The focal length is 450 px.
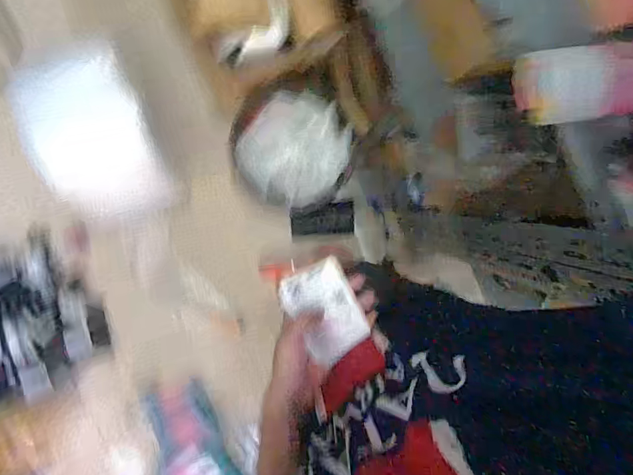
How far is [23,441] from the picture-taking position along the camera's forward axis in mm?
1547

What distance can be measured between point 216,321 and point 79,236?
0.571 meters

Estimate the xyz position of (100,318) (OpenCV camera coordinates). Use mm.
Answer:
(-775, 291, 1653)

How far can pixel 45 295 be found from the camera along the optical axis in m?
1.567

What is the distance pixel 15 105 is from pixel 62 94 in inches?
5.53

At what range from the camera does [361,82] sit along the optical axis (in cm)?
113.2

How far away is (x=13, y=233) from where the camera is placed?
158.3 centimetres

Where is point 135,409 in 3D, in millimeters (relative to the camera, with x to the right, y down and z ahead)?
(-652, 620, 1651)

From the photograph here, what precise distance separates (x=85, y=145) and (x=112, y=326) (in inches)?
25.37

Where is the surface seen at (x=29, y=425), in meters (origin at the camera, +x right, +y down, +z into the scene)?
(-0.973, 0.638, 1.566)

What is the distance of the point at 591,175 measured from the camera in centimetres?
51.2

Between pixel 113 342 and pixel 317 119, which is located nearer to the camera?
pixel 317 119

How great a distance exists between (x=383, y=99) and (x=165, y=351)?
3.874 feet

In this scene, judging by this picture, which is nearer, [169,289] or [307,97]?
[307,97]

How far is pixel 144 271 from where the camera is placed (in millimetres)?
1692

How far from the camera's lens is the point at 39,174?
157.2 cm

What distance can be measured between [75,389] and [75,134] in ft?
2.903

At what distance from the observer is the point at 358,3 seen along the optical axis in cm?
99.2

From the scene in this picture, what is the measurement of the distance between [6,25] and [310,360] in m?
1.532

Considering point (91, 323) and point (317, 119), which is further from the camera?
point (91, 323)

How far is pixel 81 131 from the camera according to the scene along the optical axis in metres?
1.590
